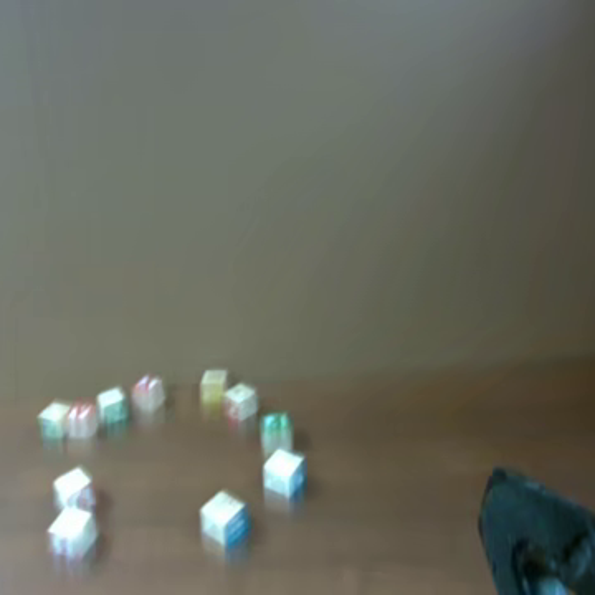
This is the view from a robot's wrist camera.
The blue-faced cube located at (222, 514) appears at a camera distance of 476 millimeters.
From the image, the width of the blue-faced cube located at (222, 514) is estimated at 43 millimeters.
